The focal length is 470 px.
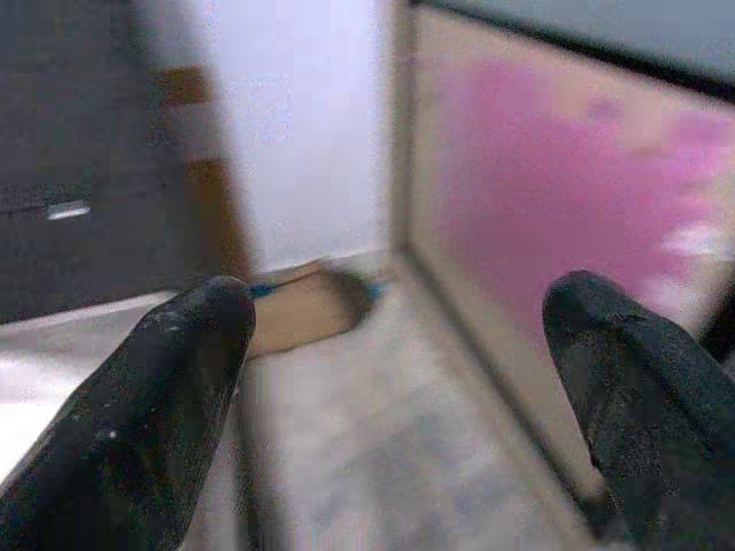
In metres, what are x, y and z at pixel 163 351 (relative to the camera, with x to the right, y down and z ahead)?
(-0.030, 0.011, 0.068)

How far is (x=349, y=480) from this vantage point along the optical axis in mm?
905

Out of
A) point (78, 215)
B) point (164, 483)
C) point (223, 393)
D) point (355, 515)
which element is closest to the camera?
point (164, 483)

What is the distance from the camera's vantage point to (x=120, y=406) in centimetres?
5.9

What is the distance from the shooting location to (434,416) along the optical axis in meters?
1.02

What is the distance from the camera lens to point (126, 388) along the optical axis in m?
0.06

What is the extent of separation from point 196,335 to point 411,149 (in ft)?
3.37

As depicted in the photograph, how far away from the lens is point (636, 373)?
0.223 ft

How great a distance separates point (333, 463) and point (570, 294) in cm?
92.8

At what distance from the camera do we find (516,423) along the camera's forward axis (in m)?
0.85

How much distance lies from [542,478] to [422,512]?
0.744 ft

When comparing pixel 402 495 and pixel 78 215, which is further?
pixel 402 495

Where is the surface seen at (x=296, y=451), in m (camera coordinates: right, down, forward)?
(-0.150, 0.355, 0.953)

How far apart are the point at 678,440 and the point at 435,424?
38.97 inches

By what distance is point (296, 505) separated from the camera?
870mm

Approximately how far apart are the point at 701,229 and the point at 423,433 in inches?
27.27

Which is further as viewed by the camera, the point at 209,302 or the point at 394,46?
the point at 394,46

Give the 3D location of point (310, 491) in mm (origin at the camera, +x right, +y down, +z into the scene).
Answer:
(-114, 408, 889)

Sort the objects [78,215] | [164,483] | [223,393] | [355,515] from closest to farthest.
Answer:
[164,483]
[223,393]
[78,215]
[355,515]

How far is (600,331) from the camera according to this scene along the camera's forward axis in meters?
0.08

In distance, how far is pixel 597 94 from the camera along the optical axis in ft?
1.73
